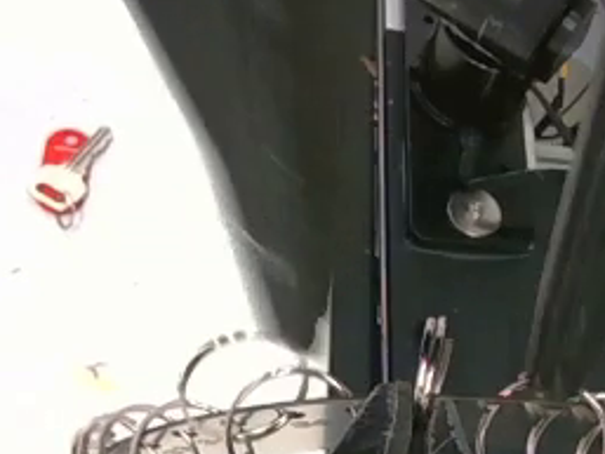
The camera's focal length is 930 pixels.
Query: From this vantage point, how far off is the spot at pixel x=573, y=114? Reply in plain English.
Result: The camera sees the spot at pixel x=573, y=114 at a depth of 0.549 metres.
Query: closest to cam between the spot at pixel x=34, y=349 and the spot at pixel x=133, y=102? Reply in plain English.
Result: Of the spot at pixel x=34, y=349 and the spot at pixel x=133, y=102, the lower depth value goes to the spot at pixel x=34, y=349.
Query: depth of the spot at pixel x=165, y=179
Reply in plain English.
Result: The distance between the lens and the spot at pixel x=165, y=179 is 0.488 metres.
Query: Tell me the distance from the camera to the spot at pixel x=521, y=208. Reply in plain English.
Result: From the look of it, the spot at pixel x=521, y=208 is 0.505 metres from the camera.
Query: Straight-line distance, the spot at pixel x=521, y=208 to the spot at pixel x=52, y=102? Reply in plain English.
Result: The straight-line distance between the spot at pixel x=521, y=208 and the spot at pixel x=52, y=102 is 0.251 metres.
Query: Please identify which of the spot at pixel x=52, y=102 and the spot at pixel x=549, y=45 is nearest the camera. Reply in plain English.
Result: When the spot at pixel x=52, y=102 and the spot at pixel x=549, y=45 are compared by distance to the camera, the closer is the spot at pixel x=549, y=45.
